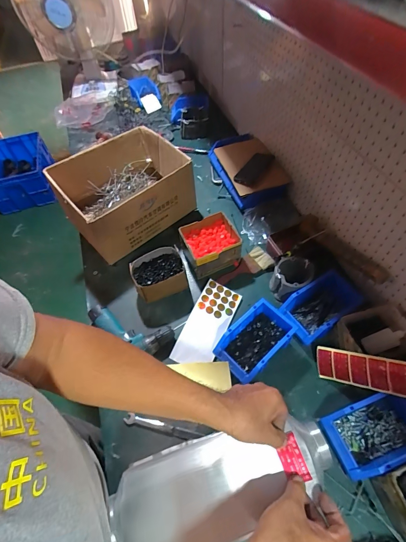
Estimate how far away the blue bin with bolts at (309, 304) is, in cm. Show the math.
Edge pixels: (296, 335), (354, 288)
Physical span ≈ 19.7 cm
Span in the image = sqrt((354 - 296)^2 + (335 - 288)^2) = 75 px
Focal length ≈ 280 px
Depth = focal length * physical span / span in the image = 280 * 19.7 / 75 = 73.5 cm
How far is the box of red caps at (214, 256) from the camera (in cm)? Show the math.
Edge pixels: (187, 257), (238, 234)
Physical span ≈ 17.1 cm
Span in the image = sqrt((238 - 187)^2 + (257 - 234)^2) = 56 px
Depth = focal length * physical span / span in the image = 280 * 17.1 / 56 = 85.5 cm
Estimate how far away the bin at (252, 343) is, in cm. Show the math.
Edge pixels: (285, 316), (231, 373)
Physical span ≈ 19.3 cm
Span in the image = sqrt((285 - 231)^2 + (373 - 316)^2) = 79 px
Depth = focal length * physical span / span in the image = 280 * 19.3 / 79 = 68.4 cm
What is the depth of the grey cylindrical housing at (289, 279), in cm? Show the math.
Edge pixels: (271, 291), (312, 262)
Physical span ≈ 14.0 cm
Span in the image = sqrt((312 - 271)^2 + (291 - 262)^2) = 50 px
Depth = focal length * physical span / span in the image = 280 * 14.0 / 50 = 78.4 cm
